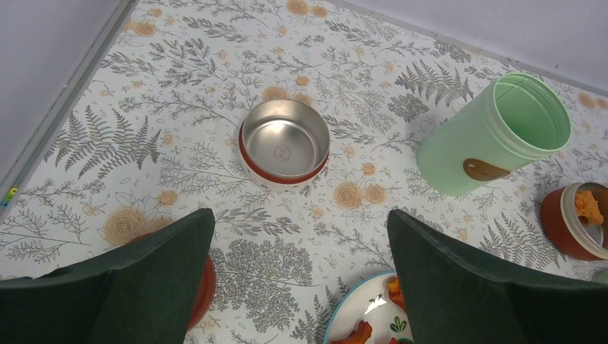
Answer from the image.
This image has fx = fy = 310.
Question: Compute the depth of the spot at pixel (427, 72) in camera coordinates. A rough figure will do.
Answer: 55 cm

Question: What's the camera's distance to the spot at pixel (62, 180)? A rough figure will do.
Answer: 36 cm

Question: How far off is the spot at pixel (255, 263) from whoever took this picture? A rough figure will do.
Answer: 37 cm

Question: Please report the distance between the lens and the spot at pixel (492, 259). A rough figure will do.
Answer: 9 cm

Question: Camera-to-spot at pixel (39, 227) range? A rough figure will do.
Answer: 33 cm

